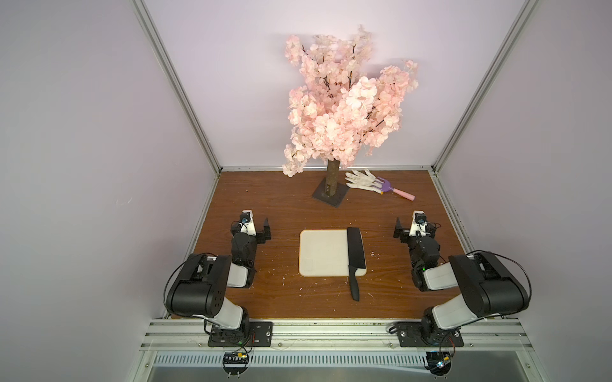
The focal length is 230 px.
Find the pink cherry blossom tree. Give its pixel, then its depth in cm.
(337, 112), 61.7 cm
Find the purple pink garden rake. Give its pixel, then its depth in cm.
(386, 187), 113.6 cm
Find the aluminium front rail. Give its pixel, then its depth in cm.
(495, 334), 75.3 cm
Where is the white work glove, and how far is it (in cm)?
(355, 178), 118.7 cm
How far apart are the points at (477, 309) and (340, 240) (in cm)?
54.7
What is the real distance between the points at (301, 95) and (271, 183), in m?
0.61
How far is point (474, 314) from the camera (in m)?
0.47
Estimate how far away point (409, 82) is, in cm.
72.4
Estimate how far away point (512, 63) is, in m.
0.82
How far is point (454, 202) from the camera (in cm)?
114.4
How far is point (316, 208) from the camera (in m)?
1.09
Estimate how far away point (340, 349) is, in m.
0.73
